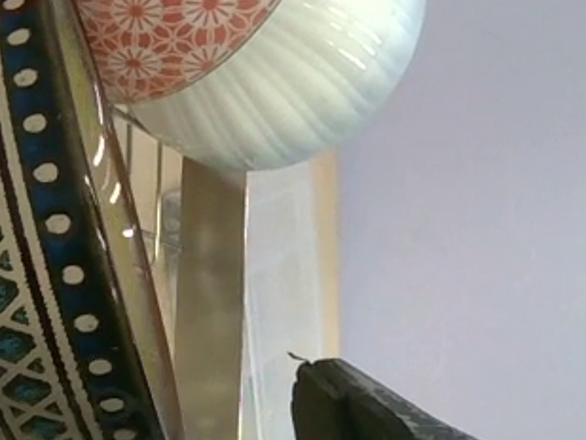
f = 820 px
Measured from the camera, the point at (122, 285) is 11.2 cm away.
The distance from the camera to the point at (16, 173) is 10.8 cm.
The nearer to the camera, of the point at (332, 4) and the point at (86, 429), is the point at (86, 429).
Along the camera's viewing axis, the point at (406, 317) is 76.7 cm out.
